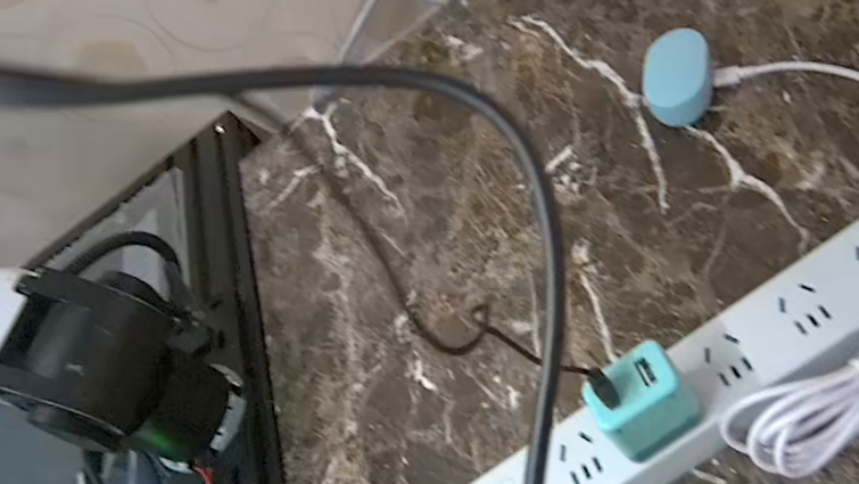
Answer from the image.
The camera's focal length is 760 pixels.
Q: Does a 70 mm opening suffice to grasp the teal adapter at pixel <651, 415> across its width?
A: yes
